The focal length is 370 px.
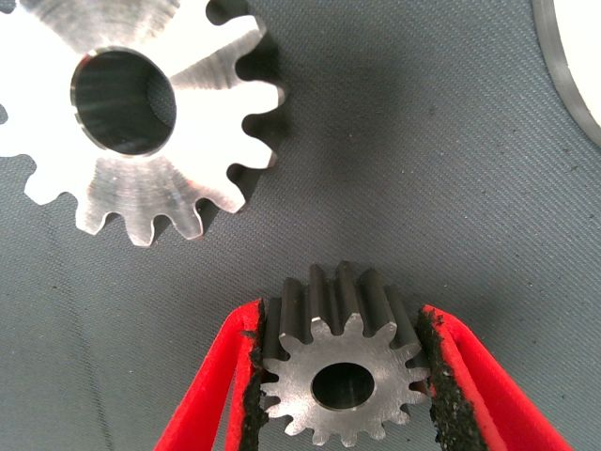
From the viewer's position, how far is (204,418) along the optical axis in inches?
2.56

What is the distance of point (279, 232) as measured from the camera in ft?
0.33

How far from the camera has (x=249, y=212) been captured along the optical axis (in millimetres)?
98

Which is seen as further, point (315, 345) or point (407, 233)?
point (407, 233)

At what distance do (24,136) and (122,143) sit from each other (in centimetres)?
1.5

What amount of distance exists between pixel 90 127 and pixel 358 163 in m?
0.06

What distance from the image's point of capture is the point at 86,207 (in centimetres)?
6.5

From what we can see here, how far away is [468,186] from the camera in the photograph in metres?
0.10

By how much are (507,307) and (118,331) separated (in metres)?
0.12

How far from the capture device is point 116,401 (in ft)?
0.41

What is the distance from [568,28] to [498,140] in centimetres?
2.6

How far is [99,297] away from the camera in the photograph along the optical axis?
0.11 metres

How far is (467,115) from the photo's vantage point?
88mm

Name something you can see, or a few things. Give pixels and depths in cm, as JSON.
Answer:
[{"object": "smaller gear", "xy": [345, 381], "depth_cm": 9.1}]

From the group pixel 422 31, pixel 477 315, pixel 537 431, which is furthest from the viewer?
pixel 477 315

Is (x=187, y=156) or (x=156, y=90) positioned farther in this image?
(x=156, y=90)

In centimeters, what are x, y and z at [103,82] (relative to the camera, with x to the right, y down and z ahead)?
(-3.5, -2.5, 6.2)

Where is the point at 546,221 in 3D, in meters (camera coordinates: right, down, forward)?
(0.065, -0.002, 0.099)
